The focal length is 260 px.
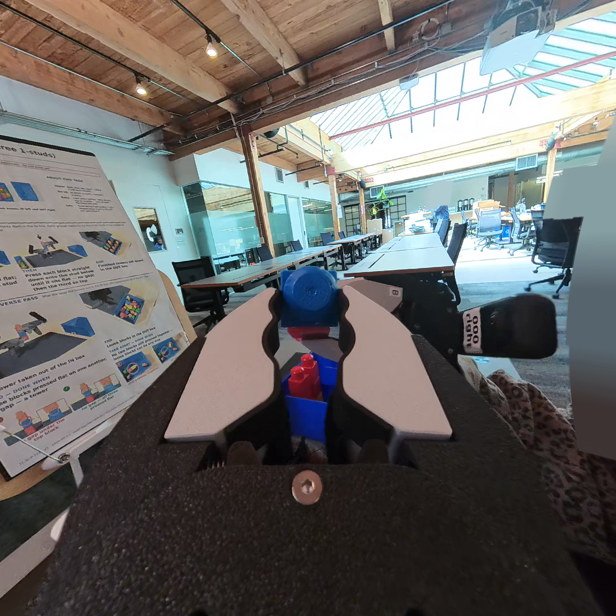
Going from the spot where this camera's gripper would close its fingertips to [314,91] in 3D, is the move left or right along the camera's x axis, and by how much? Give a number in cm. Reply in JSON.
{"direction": "right", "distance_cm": 10.0}

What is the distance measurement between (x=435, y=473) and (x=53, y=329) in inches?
18.99

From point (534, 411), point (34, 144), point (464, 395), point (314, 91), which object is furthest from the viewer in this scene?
point (314, 91)

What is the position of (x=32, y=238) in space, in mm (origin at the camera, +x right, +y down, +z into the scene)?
(-392, -99, 367)

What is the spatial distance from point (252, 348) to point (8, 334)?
16.59 inches

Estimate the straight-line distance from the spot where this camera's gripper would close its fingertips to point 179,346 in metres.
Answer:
0.454

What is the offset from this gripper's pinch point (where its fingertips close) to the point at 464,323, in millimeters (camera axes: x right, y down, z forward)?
(145, 23, 96)

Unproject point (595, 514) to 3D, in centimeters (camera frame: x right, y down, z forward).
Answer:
(28.9, 20.7, 26.0)

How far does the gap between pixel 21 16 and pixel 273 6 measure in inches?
96.35

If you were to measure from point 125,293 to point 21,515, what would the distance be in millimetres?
1664

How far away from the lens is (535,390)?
0.310m

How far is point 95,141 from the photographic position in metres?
4.013

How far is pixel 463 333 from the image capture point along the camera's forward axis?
241mm

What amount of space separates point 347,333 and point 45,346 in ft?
1.450

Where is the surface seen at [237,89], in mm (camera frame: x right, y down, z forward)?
(-1136, -3501, 4150)

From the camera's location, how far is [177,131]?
4.747m

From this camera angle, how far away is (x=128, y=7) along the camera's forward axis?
254.9 centimetres

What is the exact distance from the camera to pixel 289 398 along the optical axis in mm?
483

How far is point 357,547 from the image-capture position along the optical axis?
0.042 m

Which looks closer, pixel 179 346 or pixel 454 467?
pixel 454 467

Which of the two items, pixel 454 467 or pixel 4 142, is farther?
pixel 4 142

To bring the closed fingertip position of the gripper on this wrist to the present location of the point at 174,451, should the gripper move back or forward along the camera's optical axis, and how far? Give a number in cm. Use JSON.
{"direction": "back", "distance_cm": 8.4}

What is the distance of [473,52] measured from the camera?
306.6 cm

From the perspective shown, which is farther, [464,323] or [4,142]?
[4,142]

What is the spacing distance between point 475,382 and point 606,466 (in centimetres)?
14.5

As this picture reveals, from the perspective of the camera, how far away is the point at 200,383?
0.251 feet

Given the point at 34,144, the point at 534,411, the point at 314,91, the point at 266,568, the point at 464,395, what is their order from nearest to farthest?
the point at 266,568, the point at 464,395, the point at 534,411, the point at 34,144, the point at 314,91
